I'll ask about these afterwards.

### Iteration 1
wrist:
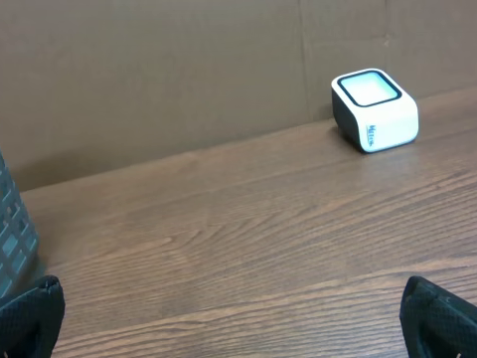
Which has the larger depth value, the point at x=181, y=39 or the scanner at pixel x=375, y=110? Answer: I'd go with the point at x=181, y=39.
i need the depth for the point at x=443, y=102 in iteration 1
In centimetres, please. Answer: About 57.9 centimetres from the camera.
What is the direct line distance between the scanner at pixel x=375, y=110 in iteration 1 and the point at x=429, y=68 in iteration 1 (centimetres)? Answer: The distance is about 23.7 centimetres.

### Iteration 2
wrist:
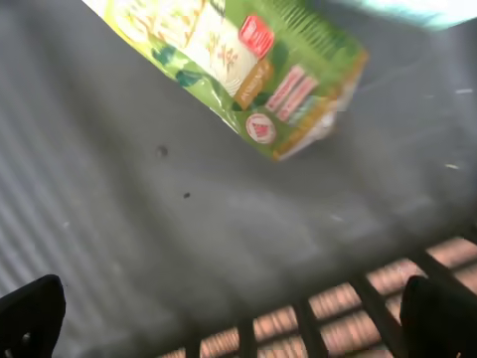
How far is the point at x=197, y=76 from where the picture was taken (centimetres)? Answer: Roughly 15.7 centimetres from the viewpoint.

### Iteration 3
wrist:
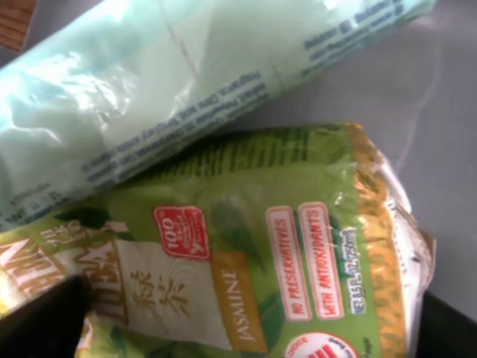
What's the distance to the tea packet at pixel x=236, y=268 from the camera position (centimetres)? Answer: Approximately 7.0 centimetres.
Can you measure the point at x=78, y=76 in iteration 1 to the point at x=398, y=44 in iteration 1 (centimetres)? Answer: It's about 57.6 centimetres.
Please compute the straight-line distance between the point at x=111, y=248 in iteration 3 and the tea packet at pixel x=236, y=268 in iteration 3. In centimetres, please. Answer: Somewhere around 3.1 centimetres.
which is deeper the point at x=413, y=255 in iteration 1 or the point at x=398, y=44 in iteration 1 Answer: The point at x=398, y=44 in iteration 1 is deeper.
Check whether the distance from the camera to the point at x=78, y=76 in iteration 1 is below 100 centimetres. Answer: Yep.
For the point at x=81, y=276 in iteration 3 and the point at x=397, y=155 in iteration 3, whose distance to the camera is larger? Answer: The point at x=397, y=155 in iteration 3 is further away.
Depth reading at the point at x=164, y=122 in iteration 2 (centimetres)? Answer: About 18.9 centimetres.
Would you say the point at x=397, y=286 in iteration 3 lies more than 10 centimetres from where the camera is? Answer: Nope.
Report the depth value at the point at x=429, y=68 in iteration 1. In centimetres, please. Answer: The depth is 60.3 centimetres.
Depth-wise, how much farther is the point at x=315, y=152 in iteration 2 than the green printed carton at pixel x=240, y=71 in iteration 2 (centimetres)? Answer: The point at x=315, y=152 in iteration 2 sits 4.9 centimetres further back.
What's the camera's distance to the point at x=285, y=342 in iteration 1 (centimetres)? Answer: Around 25.8 centimetres.
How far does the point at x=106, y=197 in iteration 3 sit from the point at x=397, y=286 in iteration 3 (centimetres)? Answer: It's about 6.6 centimetres.
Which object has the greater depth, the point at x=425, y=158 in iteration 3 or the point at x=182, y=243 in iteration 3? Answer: My answer is the point at x=425, y=158 in iteration 3.
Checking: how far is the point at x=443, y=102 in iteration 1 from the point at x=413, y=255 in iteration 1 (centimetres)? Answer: That's roughly 39.6 centimetres.
